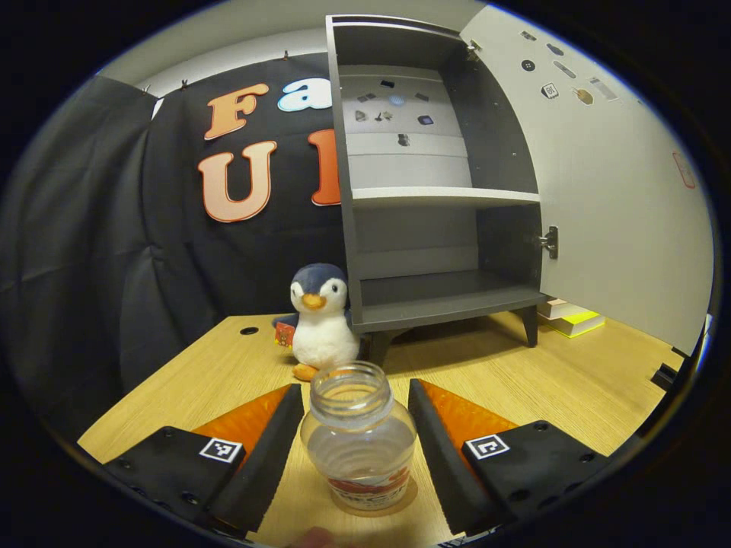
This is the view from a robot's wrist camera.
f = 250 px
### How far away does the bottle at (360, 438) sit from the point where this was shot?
3.8 inches.

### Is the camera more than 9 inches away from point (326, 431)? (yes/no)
No.

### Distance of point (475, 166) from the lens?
21.4 inches.

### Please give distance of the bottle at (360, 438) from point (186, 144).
44.6 inches.

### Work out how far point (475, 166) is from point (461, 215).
6.5 inches.

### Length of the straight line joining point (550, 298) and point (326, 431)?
16.8 inches.

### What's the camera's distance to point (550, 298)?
13.4 inches.

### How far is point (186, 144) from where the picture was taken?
25.5 inches.

